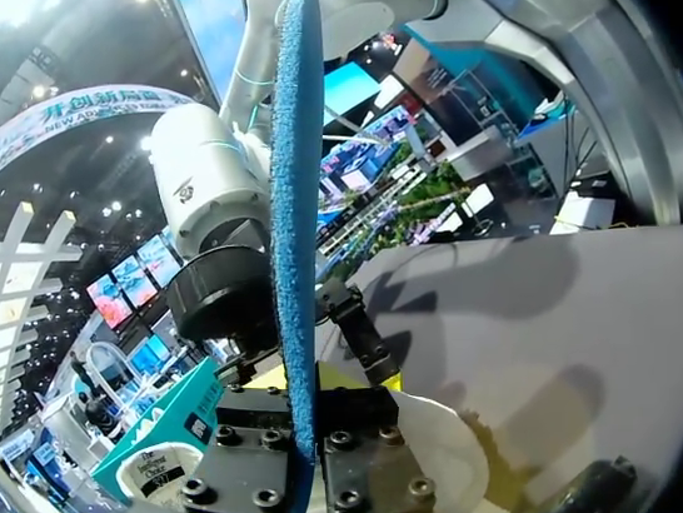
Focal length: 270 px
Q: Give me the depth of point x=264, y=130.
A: roughly 20.9 inches
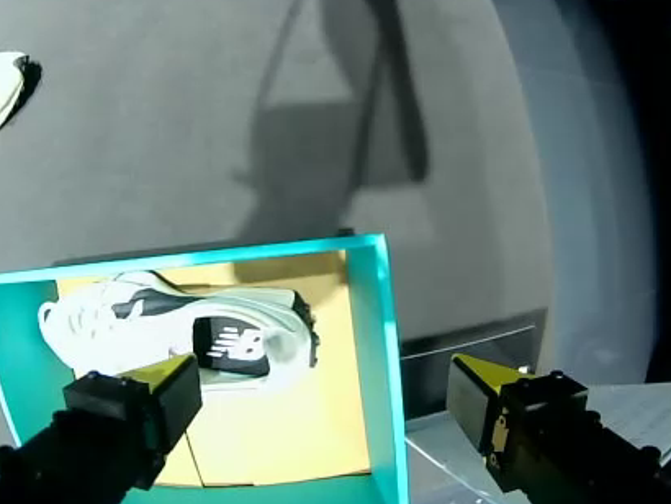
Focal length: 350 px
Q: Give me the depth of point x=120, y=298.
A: roughly 11.0 inches
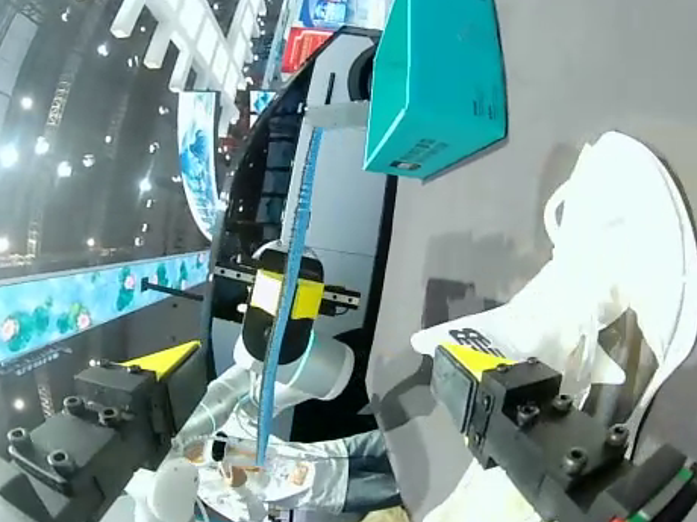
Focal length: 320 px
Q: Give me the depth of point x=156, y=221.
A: roughly 253.9 inches
